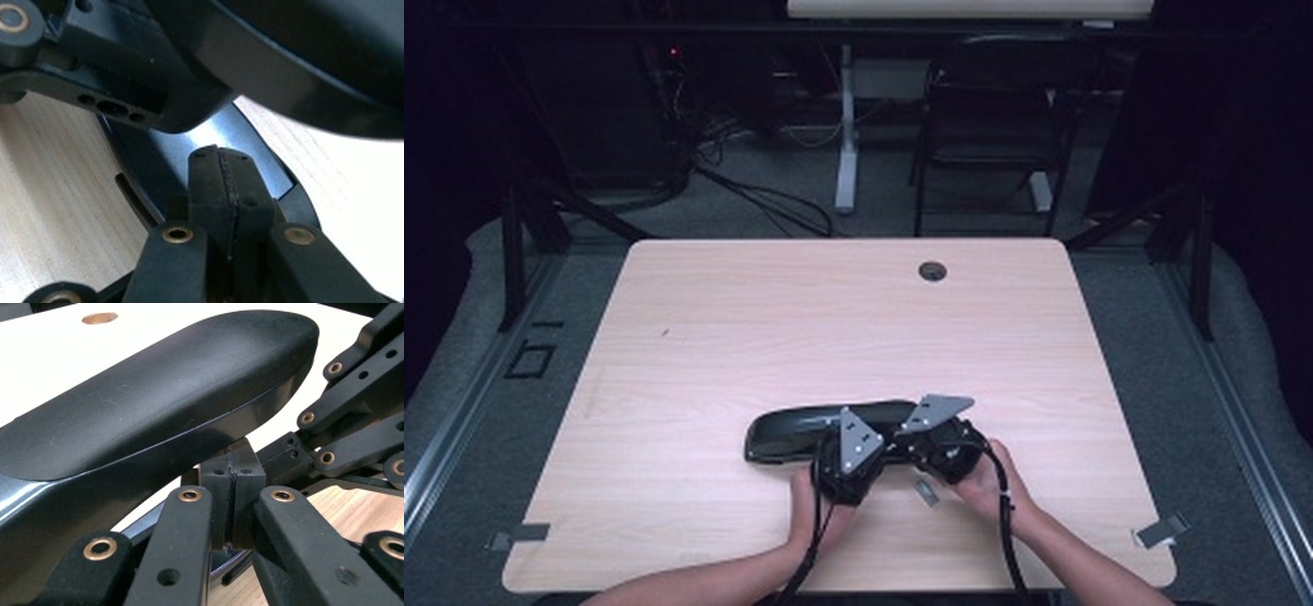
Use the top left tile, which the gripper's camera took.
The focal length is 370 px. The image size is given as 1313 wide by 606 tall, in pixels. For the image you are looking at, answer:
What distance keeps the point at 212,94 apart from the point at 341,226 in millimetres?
90

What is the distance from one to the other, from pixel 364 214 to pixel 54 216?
0.360ft

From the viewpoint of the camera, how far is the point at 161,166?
0.384 feet

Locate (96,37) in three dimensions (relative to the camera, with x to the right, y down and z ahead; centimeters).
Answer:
(-1.6, -1.7, 5.5)

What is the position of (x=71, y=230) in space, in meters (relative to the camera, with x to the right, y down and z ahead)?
(-0.043, 0.026, 0.119)

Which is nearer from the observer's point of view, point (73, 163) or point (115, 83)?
point (115, 83)

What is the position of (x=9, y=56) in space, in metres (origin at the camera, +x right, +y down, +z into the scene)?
(-0.027, -0.013, 0.049)

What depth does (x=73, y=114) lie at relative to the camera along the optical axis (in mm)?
138

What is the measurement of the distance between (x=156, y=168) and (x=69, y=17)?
6.9cm

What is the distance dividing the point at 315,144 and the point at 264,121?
22 millimetres

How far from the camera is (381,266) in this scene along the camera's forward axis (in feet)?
0.42

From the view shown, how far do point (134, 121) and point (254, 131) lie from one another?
2.63 inches

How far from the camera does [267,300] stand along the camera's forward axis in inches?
2.99

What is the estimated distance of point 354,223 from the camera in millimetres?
133

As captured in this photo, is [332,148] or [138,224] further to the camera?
[332,148]

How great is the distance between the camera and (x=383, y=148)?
0.489ft

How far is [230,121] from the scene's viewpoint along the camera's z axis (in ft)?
0.42

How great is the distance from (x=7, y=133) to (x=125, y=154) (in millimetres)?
49

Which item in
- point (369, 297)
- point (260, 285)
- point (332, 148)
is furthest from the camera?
point (332, 148)

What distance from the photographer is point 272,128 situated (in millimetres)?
147

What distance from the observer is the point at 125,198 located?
12.6cm

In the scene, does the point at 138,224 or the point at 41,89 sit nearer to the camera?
the point at 41,89

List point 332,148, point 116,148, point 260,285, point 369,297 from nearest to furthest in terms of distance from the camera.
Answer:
1. point 369,297
2. point 260,285
3. point 116,148
4. point 332,148
